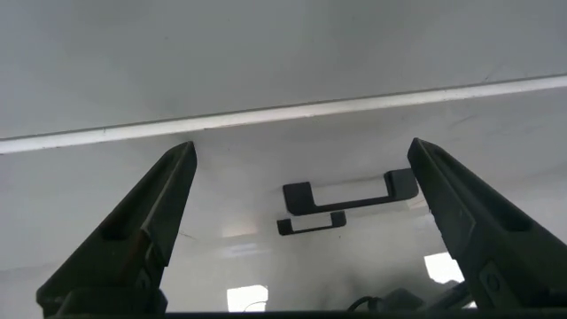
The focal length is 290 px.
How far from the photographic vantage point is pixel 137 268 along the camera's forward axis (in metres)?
0.076

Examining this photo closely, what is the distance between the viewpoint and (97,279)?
0.067 m

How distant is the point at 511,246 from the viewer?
0.074 meters

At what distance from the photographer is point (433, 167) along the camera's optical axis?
11.0 centimetres

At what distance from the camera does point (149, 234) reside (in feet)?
0.270

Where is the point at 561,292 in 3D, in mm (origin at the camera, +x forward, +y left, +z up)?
(63, -62, -28)

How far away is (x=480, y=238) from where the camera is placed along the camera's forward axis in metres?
0.084

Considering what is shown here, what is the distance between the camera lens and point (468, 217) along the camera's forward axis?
0.088 metres

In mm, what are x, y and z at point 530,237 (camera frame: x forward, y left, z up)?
(76, -67, -20)

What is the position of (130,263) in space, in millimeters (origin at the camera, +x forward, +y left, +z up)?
(72, 38, -25)

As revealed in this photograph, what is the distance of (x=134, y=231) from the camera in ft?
0.268

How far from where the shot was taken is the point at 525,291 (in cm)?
6.8

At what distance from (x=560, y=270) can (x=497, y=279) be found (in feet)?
0.044
